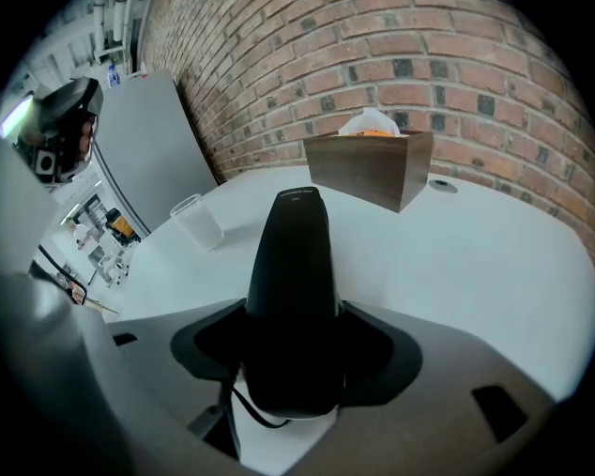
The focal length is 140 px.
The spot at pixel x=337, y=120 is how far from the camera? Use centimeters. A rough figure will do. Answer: It's 30 cm away.
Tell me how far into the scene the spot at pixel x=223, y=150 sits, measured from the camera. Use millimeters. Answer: 657 mm or so.
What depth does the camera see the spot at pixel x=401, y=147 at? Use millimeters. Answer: I'd say 121 mm.
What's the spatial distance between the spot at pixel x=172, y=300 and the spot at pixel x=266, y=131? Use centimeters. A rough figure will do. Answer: Straight line: 57 cm.
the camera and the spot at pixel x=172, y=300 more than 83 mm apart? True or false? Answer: True
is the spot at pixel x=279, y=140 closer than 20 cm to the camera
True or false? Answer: False
